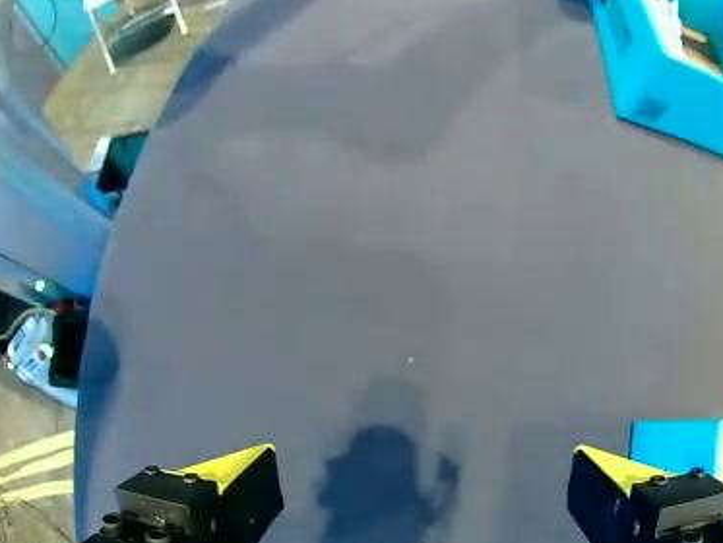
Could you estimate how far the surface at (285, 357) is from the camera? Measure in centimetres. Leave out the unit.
39.8

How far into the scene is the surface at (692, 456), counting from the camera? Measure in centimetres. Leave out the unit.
23.0

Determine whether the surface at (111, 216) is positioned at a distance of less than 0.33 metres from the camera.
No

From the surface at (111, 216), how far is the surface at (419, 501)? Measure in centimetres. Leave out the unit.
86.3

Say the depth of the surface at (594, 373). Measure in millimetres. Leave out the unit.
364

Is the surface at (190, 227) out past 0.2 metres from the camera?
Yes

